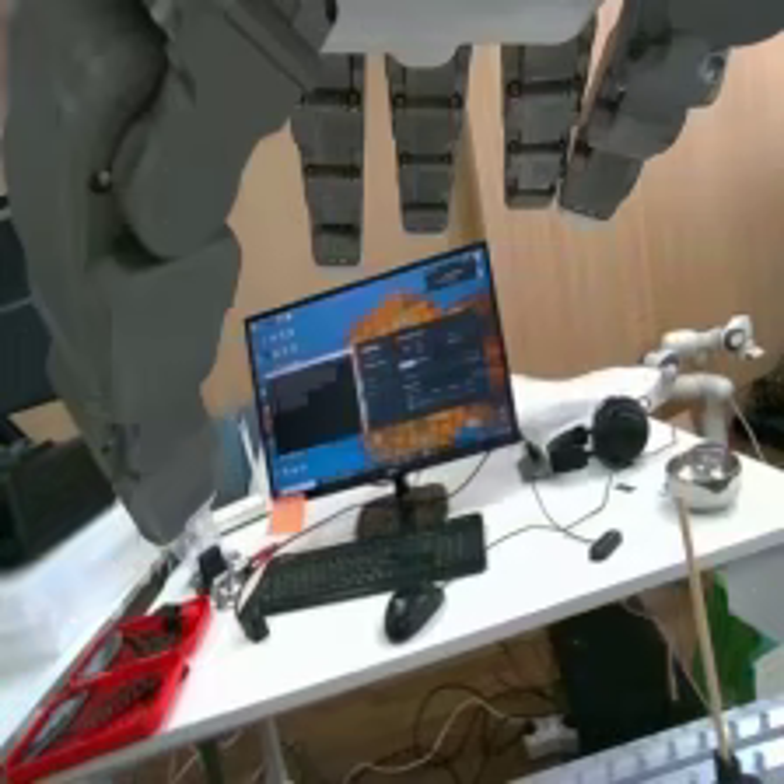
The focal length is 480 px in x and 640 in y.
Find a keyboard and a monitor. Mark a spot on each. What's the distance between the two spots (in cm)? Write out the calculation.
Keyboard: pixel (383, 565), depth ≈ 85.7 cm
Monitor: pixel (400, 372), depth ≈ 101.6 cm
Offset in the image plane ≈ 26.6 cm
Depth offset = 101.6 - 85.7 = 15.9 cm
Total distance = √(offset in the image plane² + depth offset²) = √(26.6² + 15.9²) = 31.0 cm
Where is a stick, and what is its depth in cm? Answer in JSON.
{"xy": [698, 600], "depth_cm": 28.7}
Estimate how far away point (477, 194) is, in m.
2.45
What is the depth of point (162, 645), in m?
0.83
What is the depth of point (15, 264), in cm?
96.8
